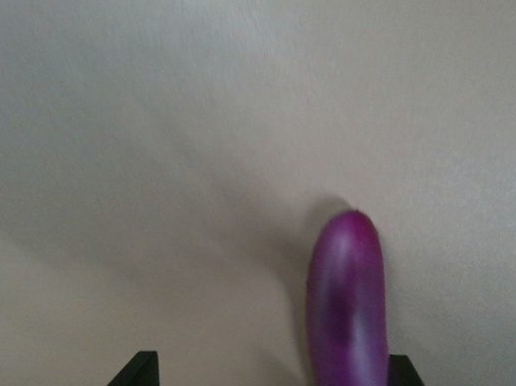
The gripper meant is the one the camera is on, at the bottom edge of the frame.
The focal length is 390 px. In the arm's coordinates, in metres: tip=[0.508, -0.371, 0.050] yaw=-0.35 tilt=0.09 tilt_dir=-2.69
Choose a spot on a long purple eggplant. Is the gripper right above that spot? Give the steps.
Long purple eggplant: pixel (345, 285)
Spot straight below the gripper: (287, 322)
Offset right in the picture ≈ 0.030 m
Offset up in the picture ≈ 0.033 m
Picture right, in the arm's axes = (cos(yaw), sin(yaw)) = (cos(-0.35), sin(-0.35)) = (0.939, -0.343)
Picture up, in the arm's axes = (-sin(yaw), cos(yaw)) = (0.343, 0.939)
Move = offset right · picture right + offset up · picture up = 0.030 · (0.939, -0.343) + 0.033 · (0.343, 0.939) = (0.039, 0.021) m
New position = tip + move = (0.508, -0.371) + (0.039, 0.021) = (0.547, -0.350) m
Distance to move = √(0.039² + 0.021²) = 0.044 m
Lined up (within 0.02 m)? 0.044 ≥ 0.02, so no
